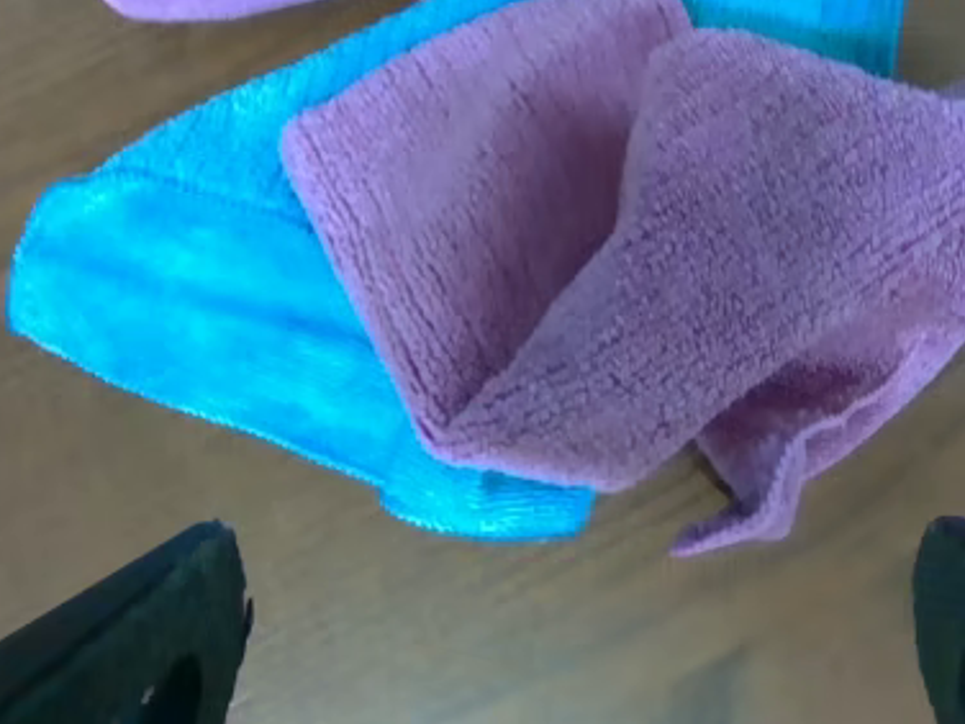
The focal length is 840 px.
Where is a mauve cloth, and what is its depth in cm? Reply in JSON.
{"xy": [681, 234], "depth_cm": 17.4}
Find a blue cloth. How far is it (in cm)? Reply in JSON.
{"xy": [178, 293], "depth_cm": 25.5}
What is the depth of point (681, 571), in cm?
23.6
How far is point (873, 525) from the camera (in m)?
0.24
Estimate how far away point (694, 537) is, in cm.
19.4
